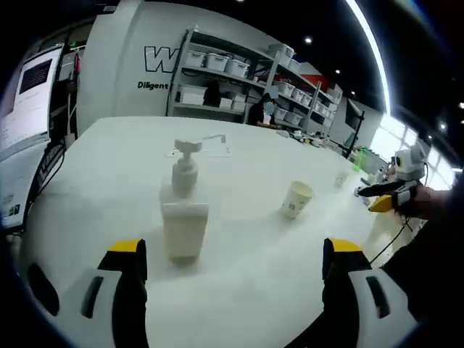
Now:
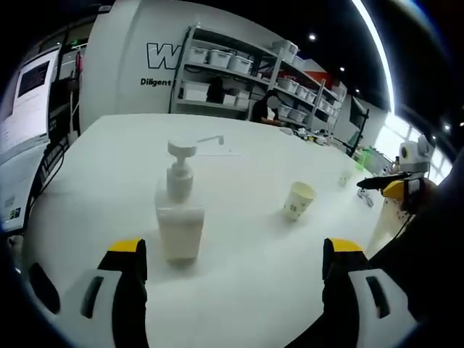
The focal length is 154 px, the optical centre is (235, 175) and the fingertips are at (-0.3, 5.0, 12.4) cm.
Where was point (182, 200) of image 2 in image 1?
[187, 195]
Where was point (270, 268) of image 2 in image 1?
[271, 265]
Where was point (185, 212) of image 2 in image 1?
[190, 207]
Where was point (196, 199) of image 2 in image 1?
[201, 195]
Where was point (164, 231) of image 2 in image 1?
[168, 227]
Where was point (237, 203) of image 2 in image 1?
[237, 202]
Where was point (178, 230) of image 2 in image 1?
[183, 226]
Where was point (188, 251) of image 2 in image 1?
[192, 248]
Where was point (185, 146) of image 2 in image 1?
[191, 142]
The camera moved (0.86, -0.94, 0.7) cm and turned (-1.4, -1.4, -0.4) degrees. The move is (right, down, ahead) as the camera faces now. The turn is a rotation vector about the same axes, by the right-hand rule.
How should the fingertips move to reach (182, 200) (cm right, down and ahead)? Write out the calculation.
In image 1: (187, 195)
Lens distortion: small
Without the rotation = (187, 195) rotated by (1.4, 1.4, 0.4) degrees = (191, 191)
Shift in x = 191 − 182 = 9 px, too small to triangulate
Depth ≈ 17.0 cm
Right of the camera ≈ -6.2 cm
Down from the camera ≈ 3.0 cm
From the fingertips = (right, down, depth) − fingertips = (-6.2, 3.0, 17.0) − (-0.3, 5.0, 12.4) = (-5.9, -2.0, 4.6) cm
Would closing now pinch that exact spot? no
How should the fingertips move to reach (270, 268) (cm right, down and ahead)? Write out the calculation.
In image 1: (271, 265)
Lens distortion: too large to triangulate
Depth ≈ 24.8 cm
Right of the camera ≈ 6.6 cm
Down from the camera ≈ 17.8 cm
From the fingertips = (right, down, depth) − fingertips = (6.6, 17.8, 24.8) − (-0.3, 5.0, 12.4) = (6.9, 12.8, 12.4) cm
Would closing now pinch that exact spot? no
